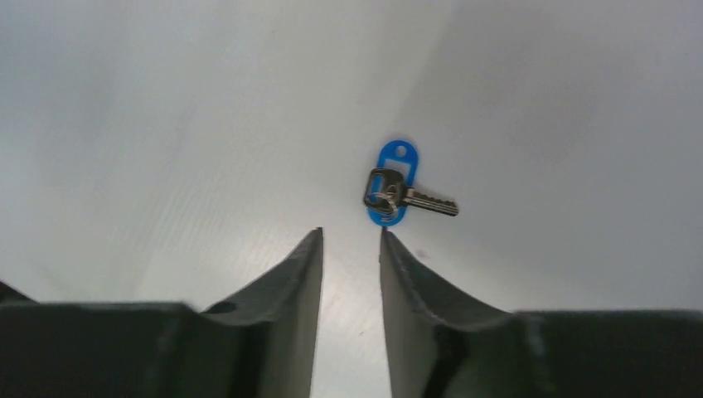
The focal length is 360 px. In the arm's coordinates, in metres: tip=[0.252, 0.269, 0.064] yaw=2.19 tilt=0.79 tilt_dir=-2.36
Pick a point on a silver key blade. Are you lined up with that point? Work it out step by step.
Silver key blade: at (416, 199)
Where the gripper would land if lowered vertically: (367, 216)
Offset right in the picture ≈ 0.028 m
Offset up in the picture ≈ 0.011 m
Picture right, in the arm's axes = (cos(yaw), sin(yaw)) = (cos(2.19), sin(2.19)) = (-0.580, 0.814)
Picture up, in the arm's axes = (-sin(yaw), cos(yaw)) = (-0.814, -0.580)
Move = offset right × picture right + offset up × picture up = 0.028 × (-0.580, 0.814) + 0.011 × (-0.814, -0.580) = (-0.025, 0.016) m
Goal = tip + move = (0.252, 0.269) + (-0.025, 0.016) = (0.227, 0.285) m
Length of the move = √((-0.025)² + 0.016²) = 0.030 m
Lined up (within 0.02 m)? 0.030 ≥ 0.02, so no
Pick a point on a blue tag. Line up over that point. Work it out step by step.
Blue tag: at (399, 152)
Where the gripper would land if lowered vertically: (367, 216)
Offset right in the picture ≈ 0.018 m
Offset up in the picture ≈ 0.037 m
Picture right, in the arm's axes = (cos(yaw), sin(yaw)) = (cos(2.19), sin(2.19)) = (-0.580, 0.814)
Picture up, in the arm's axes = (-sin(yaw), cos(yaw)) = (-0.814, -0.580)
Move = offset right × picture right + offset up × picture up = 0.018 × (-0.580, 0.814) + 0.037 × (-0.814, -0.580) = (-0.041, -0.007) m
Goal = tip + move = (0.252, 0.269) + (-0.041, -0.007) = (0.211, 0.262) m
Length of the move = √((-0.041)² + (-0.007)²) = 0.042 m
Lined up already (within 0.02 m)? 0.042 ≥ 0.02, so no
